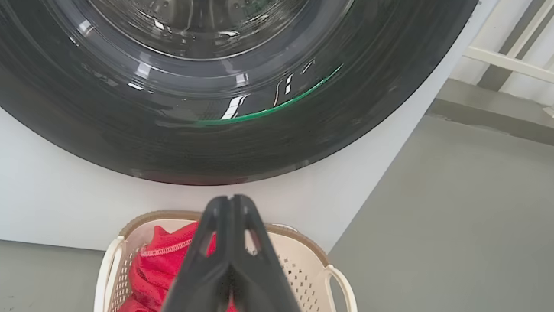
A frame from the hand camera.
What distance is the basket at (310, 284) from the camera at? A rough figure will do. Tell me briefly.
54 centimeters, roughly.
